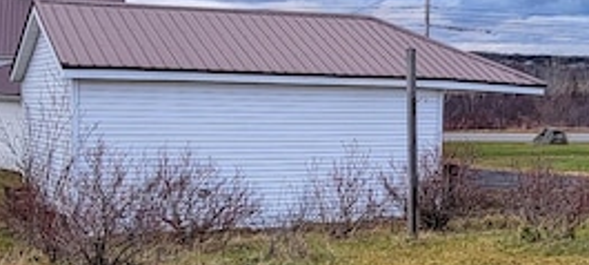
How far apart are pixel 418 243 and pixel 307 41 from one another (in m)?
5.78

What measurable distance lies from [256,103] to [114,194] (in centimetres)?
558

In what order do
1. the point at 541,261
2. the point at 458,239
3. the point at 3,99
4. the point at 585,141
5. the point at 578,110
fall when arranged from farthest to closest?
the point at 578,110 → the point at 585,141 → the point at 3,99 → the point at 458,239 → the point at 541,261

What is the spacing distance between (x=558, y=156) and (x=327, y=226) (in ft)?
67.5

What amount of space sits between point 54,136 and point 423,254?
675 cm

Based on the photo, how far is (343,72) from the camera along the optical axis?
15.2m

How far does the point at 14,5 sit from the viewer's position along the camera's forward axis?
35.5 metres

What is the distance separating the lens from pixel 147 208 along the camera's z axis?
9959mm

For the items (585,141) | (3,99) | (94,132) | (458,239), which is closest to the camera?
(458,239)

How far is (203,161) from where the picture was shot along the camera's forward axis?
582 inches

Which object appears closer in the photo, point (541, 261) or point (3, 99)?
point (541, 261)

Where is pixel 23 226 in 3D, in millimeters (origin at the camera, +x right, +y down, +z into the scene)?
(-2715, 946, 10837)

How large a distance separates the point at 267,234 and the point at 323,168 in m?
2.91

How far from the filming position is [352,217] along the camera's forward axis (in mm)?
14296

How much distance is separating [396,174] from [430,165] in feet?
4.64

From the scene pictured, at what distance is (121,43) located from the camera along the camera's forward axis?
15028 millimetres

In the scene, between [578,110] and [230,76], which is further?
[578,110]

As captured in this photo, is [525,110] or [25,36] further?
[525,110]

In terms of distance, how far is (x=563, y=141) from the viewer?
4099 cm

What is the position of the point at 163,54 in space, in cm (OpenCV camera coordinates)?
(-183, -111, 1480)

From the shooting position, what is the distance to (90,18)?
52.4ft

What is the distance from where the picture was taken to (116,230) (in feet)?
30.2

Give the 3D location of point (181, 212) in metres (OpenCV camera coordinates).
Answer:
(-1.19, 0.86, 11.20)
